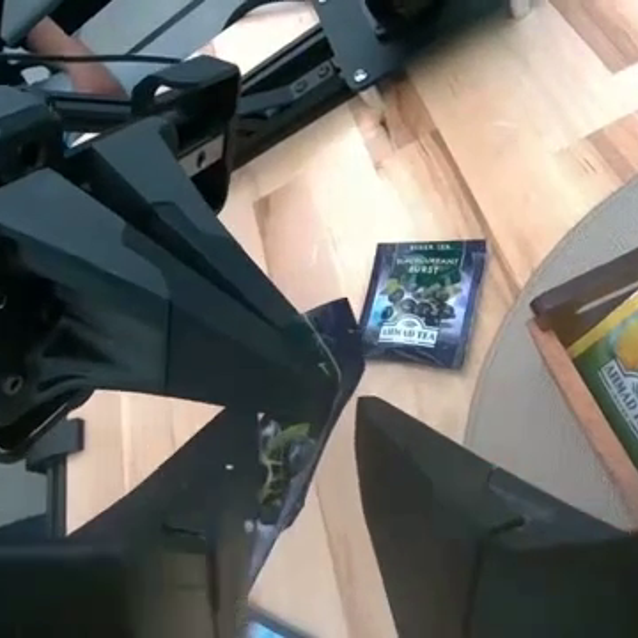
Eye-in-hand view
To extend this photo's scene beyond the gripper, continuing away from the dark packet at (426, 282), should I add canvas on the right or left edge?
left
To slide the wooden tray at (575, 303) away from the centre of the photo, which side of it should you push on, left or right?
left
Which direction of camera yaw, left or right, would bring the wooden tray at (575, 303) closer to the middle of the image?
right
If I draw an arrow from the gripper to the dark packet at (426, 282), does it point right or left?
right
